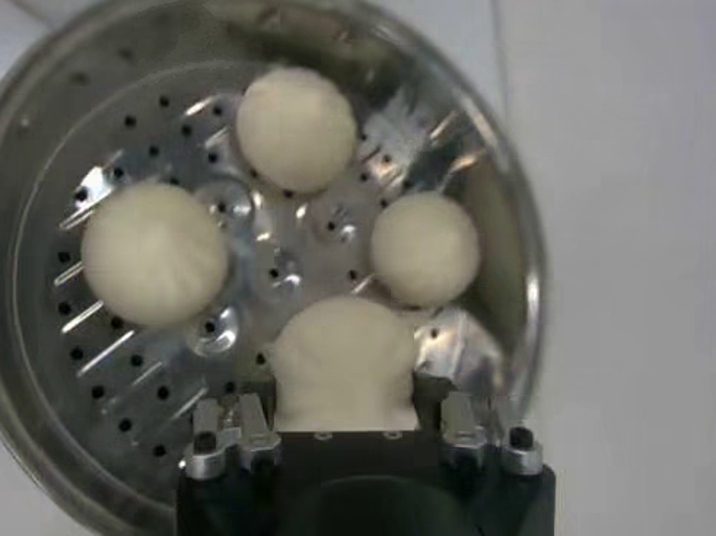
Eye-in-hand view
Say the depth of the surface at x=427, y=313. Reply in plain English.
About 12.4 inches.
The surface at x=602, y=216 is how far from the camera? Reply in plain English.
I'd estimate 19.7 inches.
What is the depth value of the surface at x=557, y=255? Reply in plain English.
The surface at x=557, y=255 sits about 21.4 inches away.
How far from the camera would you say the surface at x=645, y=324 is? Reply in plain English.
Maybe 17.8 inches.
Camera-wise, the surface at x=282, y=302 or the surface at x=621, y=379, which is closer? Reply in plain English.
Closer: the surface at x=282, y=302
Estimate the camera's range to the surface at x=273, y=273. Reply in plain English.
The depth is 11.6 inches.
If you measured straight from the surface at x=427, y=313 to the surface at x=621, y=379 with a ruler, what would you get? Reply in plain English.
It comes to 10.1 inches.
